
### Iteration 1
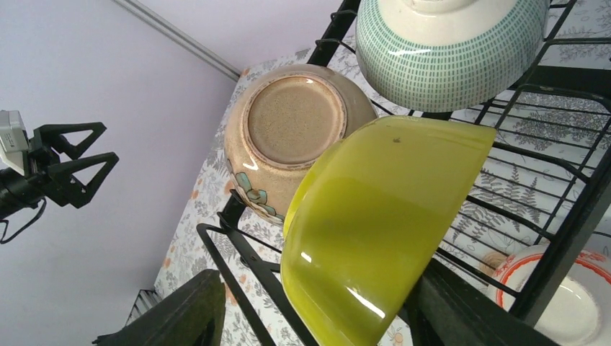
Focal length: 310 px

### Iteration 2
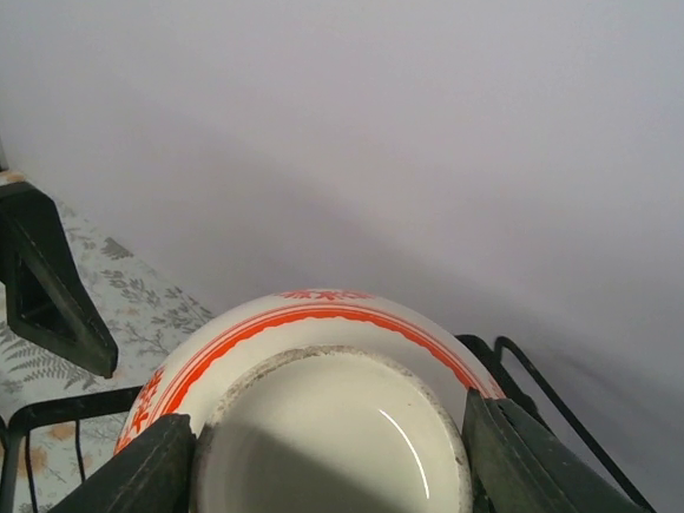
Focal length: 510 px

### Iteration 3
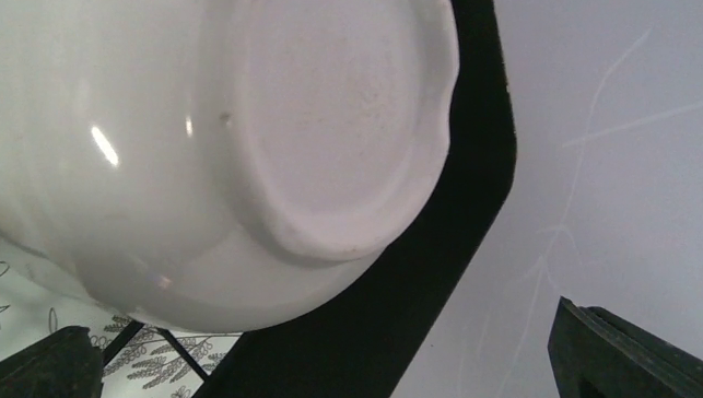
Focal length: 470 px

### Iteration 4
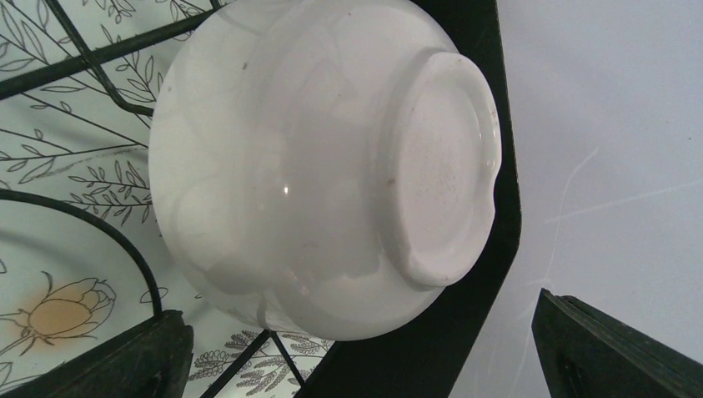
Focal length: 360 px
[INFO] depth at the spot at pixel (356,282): 3 in
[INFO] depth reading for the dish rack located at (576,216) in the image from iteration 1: 4 in
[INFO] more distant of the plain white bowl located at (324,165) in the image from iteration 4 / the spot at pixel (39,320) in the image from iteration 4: the spot at pixel (39,320) in the image from iteration 4
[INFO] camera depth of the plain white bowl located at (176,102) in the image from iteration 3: 2 in
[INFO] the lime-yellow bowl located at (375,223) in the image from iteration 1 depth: 4 in
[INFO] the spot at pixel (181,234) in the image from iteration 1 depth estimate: 34 in
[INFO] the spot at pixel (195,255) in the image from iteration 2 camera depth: 24 in
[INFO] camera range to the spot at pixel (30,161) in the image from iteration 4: 4 in
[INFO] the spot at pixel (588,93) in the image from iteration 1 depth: 12 in
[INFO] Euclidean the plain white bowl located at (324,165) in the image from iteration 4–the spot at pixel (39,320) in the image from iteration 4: 4 in
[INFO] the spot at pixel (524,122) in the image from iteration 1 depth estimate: 14 in
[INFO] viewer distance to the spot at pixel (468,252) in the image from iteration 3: 5 in
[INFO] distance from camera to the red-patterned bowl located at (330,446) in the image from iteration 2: 4 in
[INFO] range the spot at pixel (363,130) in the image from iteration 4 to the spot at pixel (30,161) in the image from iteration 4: 3 in
